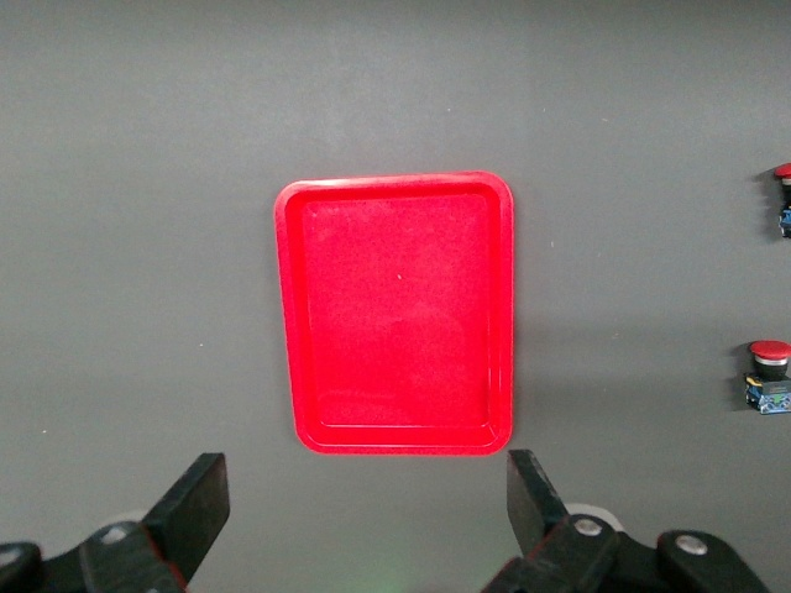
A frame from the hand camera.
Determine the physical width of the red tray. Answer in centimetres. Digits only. 26.6
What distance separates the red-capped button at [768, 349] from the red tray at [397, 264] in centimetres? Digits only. 42.5
